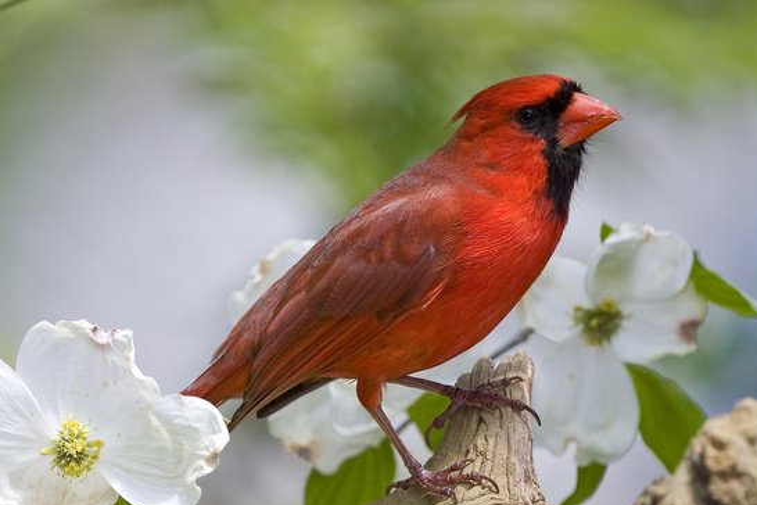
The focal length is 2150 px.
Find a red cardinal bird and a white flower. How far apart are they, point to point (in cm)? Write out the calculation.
Red cardinal bird: pixel (420, 267), depth ≈ 78.3 cm
White flower: pixel (607, 335), depth ≈ 77.2 cm
Gap in the image plane ≈ 7.2 cm
Depth gap = 78.3 - 77.2 = 1.1 cm
Distance = √(gap in the image plane² + depth gap²) = √(7.2² + 1.1²) = 7.3 cm
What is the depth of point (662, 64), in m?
0.929
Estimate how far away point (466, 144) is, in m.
0.825
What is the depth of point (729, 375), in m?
0.971
